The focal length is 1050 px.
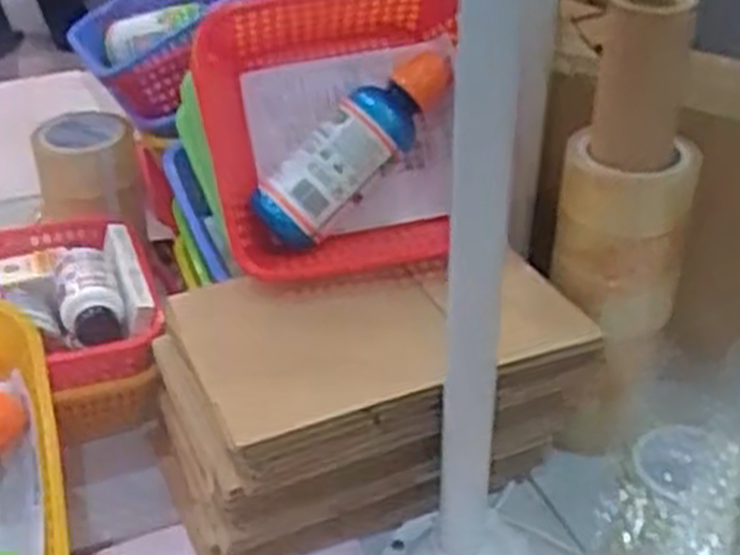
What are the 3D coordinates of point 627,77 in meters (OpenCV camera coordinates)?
(0.201, -0.156, 0.829)

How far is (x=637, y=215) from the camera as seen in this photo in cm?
83.7

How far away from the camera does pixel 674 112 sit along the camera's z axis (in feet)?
2.789

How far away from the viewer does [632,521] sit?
0.773 meters

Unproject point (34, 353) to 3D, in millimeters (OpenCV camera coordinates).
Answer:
(-249, 56, 772)

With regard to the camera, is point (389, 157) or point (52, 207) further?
point (52, 207)

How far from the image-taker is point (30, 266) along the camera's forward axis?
992 millimetres

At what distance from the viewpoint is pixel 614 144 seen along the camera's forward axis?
84.6 cm

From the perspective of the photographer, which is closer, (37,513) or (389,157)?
(37,513)

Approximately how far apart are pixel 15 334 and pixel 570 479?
491 millimetres

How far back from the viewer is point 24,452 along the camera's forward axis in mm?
754

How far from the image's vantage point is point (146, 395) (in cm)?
92.5

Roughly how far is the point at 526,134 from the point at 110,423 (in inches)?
17.90

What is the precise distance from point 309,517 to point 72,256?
1.160 ft

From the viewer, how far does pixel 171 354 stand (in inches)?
33.00

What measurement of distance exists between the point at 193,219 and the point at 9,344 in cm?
33.8

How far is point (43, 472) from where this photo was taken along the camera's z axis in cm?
75.4

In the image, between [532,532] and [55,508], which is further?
[532,532]

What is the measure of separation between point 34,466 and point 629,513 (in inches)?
17.30

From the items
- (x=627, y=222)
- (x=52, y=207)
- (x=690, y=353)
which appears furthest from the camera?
(x=52, y=207)

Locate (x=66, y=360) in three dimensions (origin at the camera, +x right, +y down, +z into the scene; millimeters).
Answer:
(-260, 71, 893)

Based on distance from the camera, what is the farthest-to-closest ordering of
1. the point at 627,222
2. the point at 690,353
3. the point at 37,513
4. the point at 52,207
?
the point at 52,207
the point at 690,353
the point at 627,222
the point at 37,513

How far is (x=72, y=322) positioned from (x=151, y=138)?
0.267 metres
